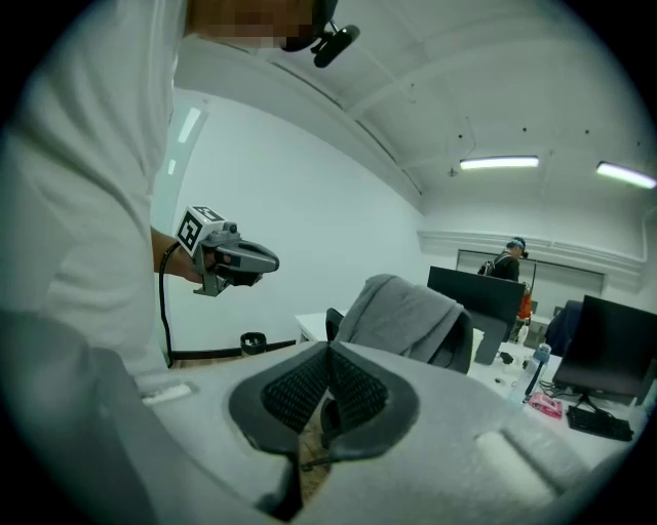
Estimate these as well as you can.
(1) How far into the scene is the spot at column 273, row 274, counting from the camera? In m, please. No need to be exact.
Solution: About 1.58 m
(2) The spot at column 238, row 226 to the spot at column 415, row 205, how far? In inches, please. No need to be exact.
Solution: About 158 in
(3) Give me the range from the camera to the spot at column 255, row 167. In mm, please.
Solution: About 1320 mm
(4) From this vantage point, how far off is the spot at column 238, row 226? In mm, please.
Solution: About 1321 mm
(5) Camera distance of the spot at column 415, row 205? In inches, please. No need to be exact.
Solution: About 142 in
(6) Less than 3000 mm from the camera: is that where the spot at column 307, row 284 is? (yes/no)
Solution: Yes
